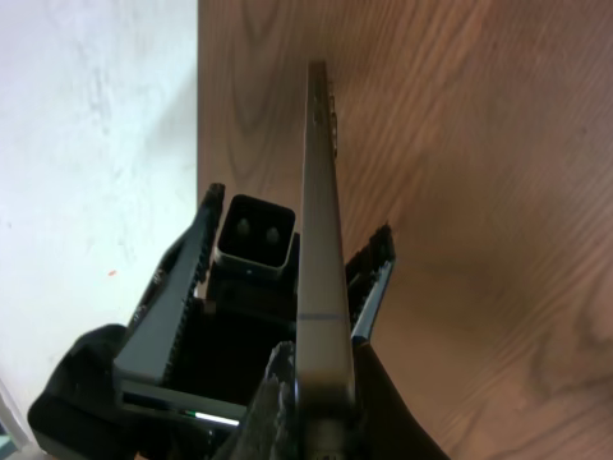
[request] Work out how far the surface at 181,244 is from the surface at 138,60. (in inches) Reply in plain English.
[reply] Taking depth into account, the surface at 181,244 and the surface at 138,60 are 17.2 inches apart.
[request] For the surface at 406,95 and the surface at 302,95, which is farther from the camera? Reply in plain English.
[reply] Looking at the surface at 406,95 and the surface at 302,95, the one further back is the surface at 302,95.
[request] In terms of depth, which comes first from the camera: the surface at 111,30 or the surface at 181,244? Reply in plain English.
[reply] Between the surface at 111,30 and the surface at 181,244, the one closer to the camera is the surface at 181,244.
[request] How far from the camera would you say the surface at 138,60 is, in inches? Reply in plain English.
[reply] The surface at 138,60 has a depth from the camera of 19.7 inches.
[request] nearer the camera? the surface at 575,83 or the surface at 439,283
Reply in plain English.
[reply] Of the two, the surface at 575,83 and the surface at 439,283, the one nearest the camera is the surface at 575,83.
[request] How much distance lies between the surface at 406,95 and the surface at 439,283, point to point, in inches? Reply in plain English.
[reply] Between the surface at 406,95 and the surface at 439,283, the distance is 8.4 inches.
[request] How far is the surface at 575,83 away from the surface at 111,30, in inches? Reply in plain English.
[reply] The surface at 575,83 and the surface at 111,30 are 18.1 inches apart.
